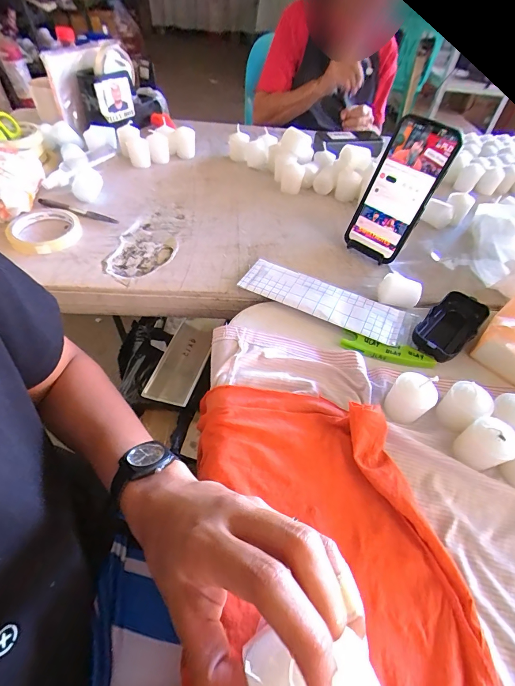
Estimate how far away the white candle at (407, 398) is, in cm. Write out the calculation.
Edge pixels: (384, 398), (438, 398)
Real span ≈ 5.1 cm
Span in pixels = 438 − 384 = 54 px
Focal length ≈ 340 px
Depth = focal length × real span ÷ span in pixels = 340 × 5.1 ÷ 54 = 32.1 cm
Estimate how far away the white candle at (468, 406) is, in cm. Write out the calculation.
Edge pixels: (481, 386), (448, 428)
Real span ≈ 5.1 cm
Span in pixels = √((481 − 448)² + (428 − 386)²) = 53 px
Depth = focal length × real span ÷ span in pixels = 340 × 5.1 ÷ 53 = 32.7 cm
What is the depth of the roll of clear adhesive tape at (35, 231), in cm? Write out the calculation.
Edge pixels: (7, 240), (80, 223)
Real span ≈ 10.3 cm
Span in pixels = √((80 − 7)² + (240 − 223)²) = 75 px
Depth = focal length × real span ÷ span in pixels = 340 × 10.3 ÷ 75 = 46.7 cm
